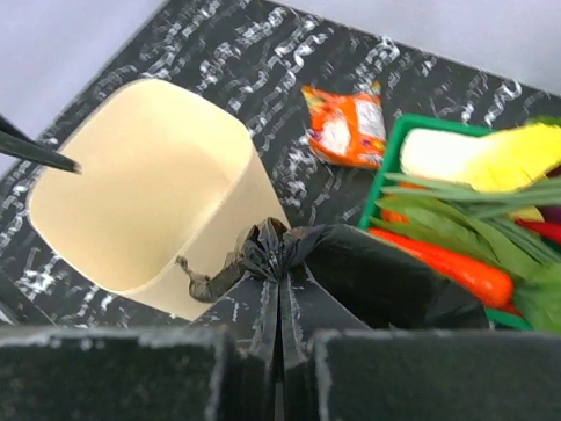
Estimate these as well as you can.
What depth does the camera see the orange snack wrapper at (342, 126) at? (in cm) 67.7 cm
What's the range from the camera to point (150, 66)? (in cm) 90.5 cm
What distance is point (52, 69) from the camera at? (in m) 0.897 m
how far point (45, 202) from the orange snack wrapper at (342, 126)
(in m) 0.410 m
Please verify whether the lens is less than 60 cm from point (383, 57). no
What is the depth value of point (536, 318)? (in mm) 487 mm
